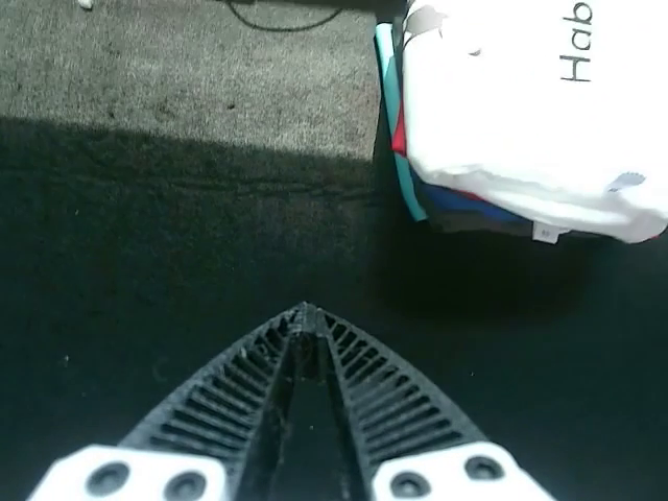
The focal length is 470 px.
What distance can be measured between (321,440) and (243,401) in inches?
8.69

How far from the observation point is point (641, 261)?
333 mm

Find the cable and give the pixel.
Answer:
(280, 29)

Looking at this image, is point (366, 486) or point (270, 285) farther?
point (270, 285)

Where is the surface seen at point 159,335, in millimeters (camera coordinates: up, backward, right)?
(-59, -303, -108)

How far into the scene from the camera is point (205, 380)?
0.099 metres

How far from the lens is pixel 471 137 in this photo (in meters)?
0.250

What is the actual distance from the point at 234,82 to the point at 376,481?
312 millimetres

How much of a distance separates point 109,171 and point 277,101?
0.406 ft

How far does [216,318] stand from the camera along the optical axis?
12.13 inches

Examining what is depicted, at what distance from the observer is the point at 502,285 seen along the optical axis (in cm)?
32.6

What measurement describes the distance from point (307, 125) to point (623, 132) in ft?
0.630

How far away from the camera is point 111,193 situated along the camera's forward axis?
31.6 cm

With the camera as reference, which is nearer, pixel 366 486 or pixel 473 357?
pixel 366 486

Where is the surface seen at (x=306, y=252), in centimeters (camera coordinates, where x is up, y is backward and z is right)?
(-0.6, -32.1, -1.5)

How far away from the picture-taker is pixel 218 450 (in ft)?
0.272

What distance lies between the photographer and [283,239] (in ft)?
1.053

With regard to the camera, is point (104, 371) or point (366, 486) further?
point (104, 371)
